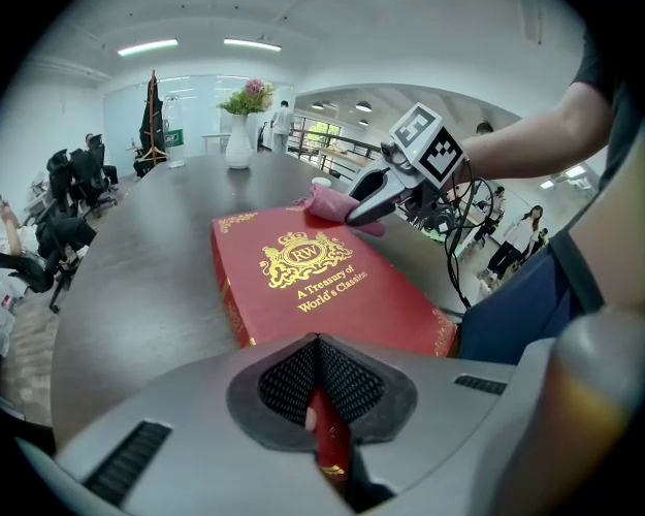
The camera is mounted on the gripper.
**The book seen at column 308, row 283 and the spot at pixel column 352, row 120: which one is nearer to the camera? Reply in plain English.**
When the book seen at column 308, row 283 and the spot at pixel column 352, row 120 are compared by distance to the camera, the closer is the book seen at column 308, row 283.

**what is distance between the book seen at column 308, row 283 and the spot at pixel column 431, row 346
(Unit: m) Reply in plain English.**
The distance of the book seen at column 308, row 283 from the spot at pixel column 431, row 346 is about 0.13 m.

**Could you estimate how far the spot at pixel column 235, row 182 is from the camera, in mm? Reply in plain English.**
The spot at pixel column 235, row 182 sits 407 mm from the camera.

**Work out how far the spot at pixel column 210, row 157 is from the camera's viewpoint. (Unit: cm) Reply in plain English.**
In this image, the depth of the spot at pixel column 210, row 157 is roughly 63 cm.

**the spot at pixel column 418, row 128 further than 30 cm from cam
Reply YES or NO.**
NO

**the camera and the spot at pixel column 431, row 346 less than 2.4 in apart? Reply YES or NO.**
NO

